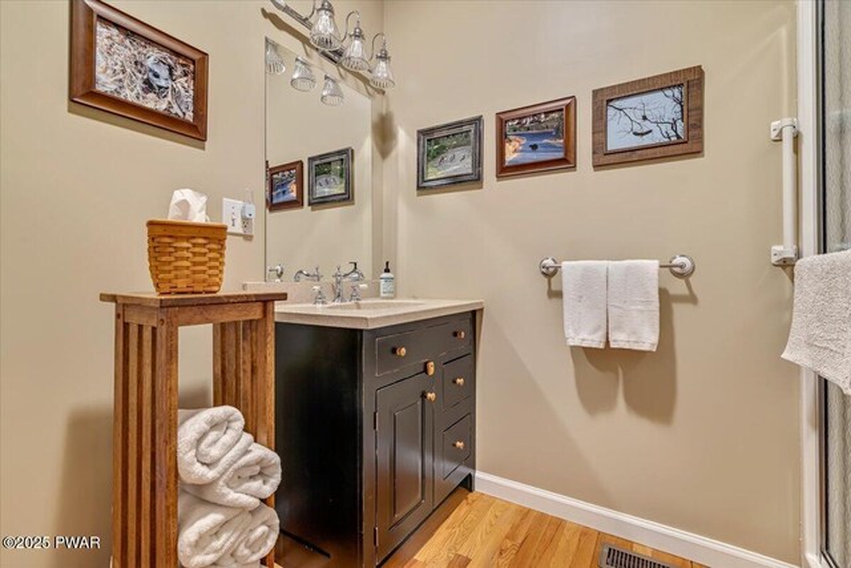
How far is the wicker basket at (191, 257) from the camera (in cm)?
85.3
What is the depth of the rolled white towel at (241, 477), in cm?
91.6
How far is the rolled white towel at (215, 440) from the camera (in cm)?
86.9
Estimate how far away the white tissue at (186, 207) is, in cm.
93.4
